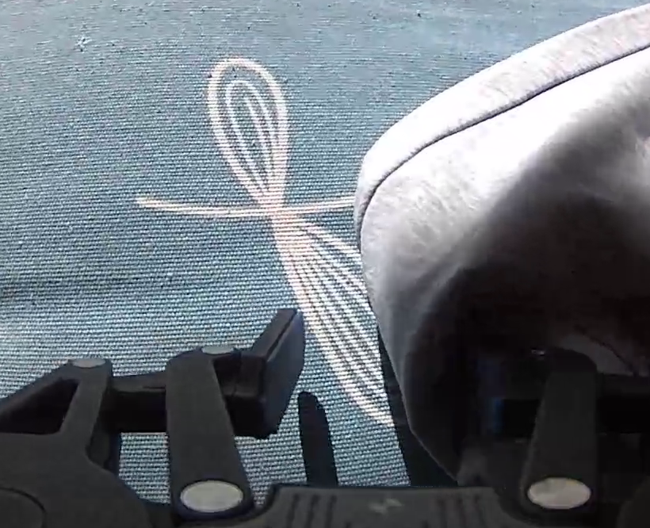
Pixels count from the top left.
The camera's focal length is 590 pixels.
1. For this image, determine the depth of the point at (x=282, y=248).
182 mm
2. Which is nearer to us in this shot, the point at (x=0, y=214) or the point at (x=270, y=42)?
the point at (x=0, y=214)
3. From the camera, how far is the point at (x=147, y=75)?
195 mm
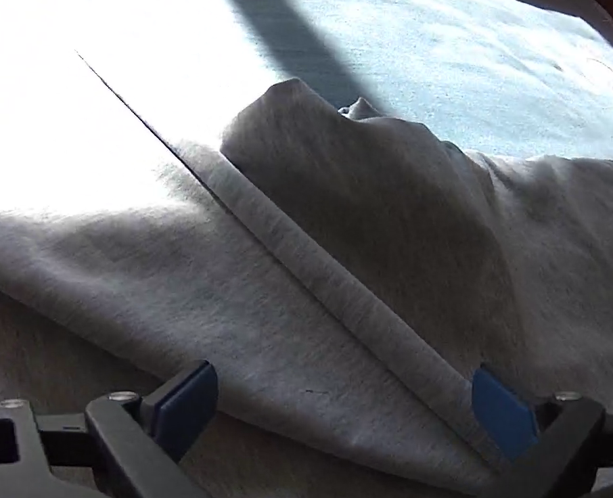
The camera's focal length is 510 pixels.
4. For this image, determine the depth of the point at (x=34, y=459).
72 mm
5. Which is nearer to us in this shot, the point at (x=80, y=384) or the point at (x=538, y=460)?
the point at (x=538, y=460)
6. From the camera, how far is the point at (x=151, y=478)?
72 mm
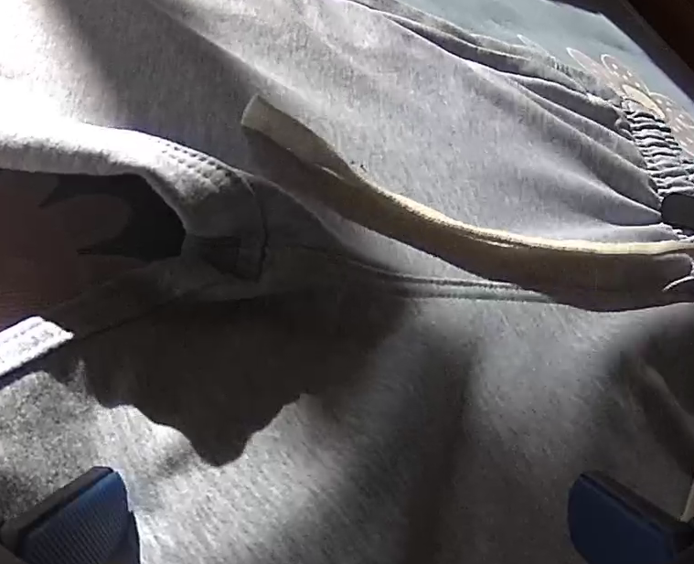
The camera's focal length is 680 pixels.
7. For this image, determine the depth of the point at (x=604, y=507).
113 mm
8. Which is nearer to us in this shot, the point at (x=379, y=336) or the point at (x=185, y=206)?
the point at (x=185, y=206)
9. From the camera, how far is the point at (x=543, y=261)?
260 mm
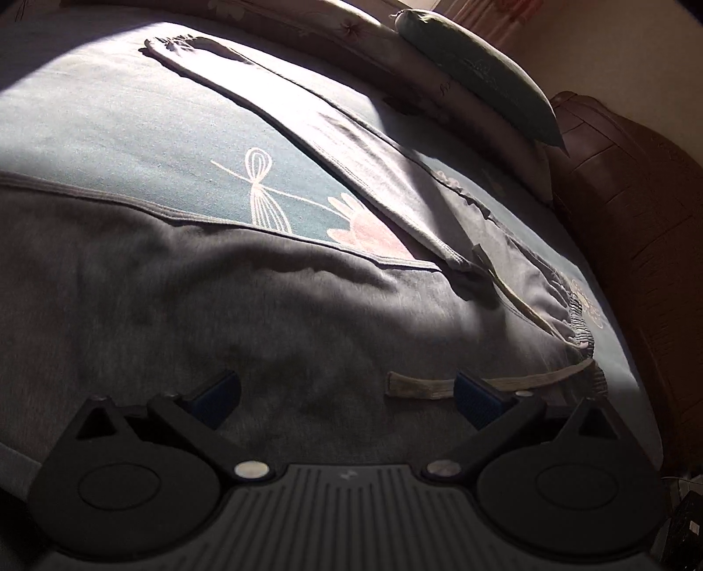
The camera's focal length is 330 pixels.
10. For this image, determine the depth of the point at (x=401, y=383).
205 mm
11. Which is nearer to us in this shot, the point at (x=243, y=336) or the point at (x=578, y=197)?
the point at (x=243, y=336)
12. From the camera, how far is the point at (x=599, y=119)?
1014 mm
